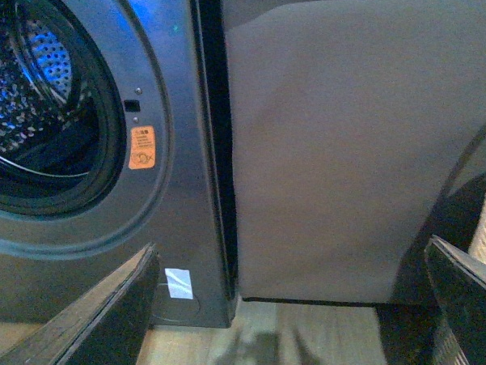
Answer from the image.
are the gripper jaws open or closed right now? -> The gripper is open, with its jaws wide apart.
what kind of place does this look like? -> a laundry room
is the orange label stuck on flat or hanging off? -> The orange label is stuck on flat.
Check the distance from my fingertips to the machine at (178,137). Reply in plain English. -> Right now, the machine at (178,137) is 26.9 cm from the gripper tips.
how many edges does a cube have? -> 12 edges
